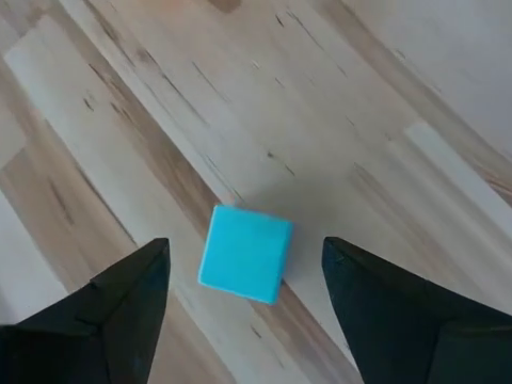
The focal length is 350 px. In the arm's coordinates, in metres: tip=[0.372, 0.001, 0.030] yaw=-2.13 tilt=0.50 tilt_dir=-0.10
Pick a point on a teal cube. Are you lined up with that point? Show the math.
Teal cube: pixel (245, 254)
Spot straight below the gripper: (258, 252)
Offset right in the image ≈ -0.004 m
Offset up in the image ≈ 0.000 m
Image right, in the arm's axes = (cos(yaw), sin(yaw)) = (cos(-2.13), sin(-2.13)) = (-0.531, -0.848)
Image up, in the arm's axes = (-sin(yaw), cos(yaw)) = (0.848, -0.531)
Move = offset right · image right + offset up · image up = -0.004 · (-0.531, -0.848) + 0.000 · (0.848, -0.531) = (0.002, 0.003) m
New position = tip + move = (0.372, 0.001) + (0.002, 0.003) = (0.374, 0.004) m
Distance to move = √(0.002² + 0.003²) = 0.004 m
Lined up (within 0.02 m)? 0.004 < 0.02, so yes
